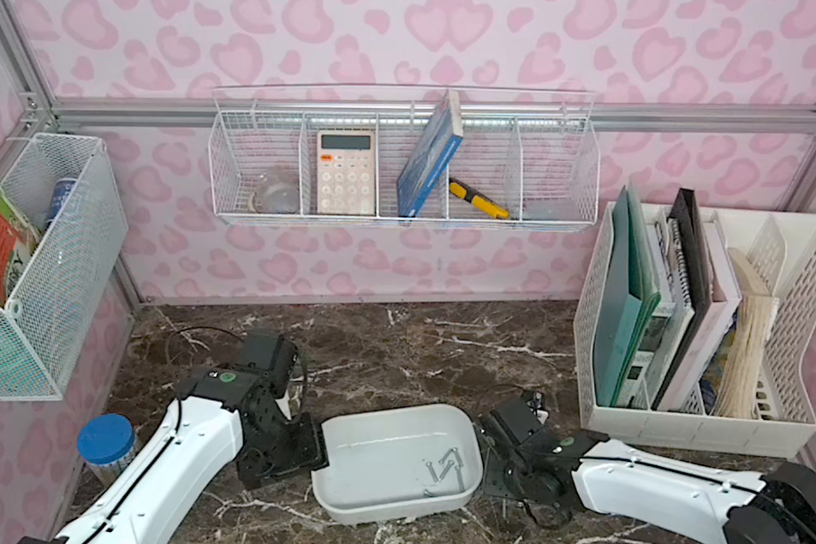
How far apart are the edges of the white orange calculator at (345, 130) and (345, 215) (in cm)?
12.7
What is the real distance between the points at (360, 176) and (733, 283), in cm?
55.3
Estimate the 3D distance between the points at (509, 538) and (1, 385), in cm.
70.3
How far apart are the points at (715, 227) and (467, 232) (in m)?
0.407
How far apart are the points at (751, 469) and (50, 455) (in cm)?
109.5
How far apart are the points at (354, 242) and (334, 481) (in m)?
0.447
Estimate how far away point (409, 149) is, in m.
0.990
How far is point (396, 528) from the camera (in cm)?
93.8
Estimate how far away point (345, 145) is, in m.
0.968
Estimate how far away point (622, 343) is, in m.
0.862
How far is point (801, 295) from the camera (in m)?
1.018
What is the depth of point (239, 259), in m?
1.209
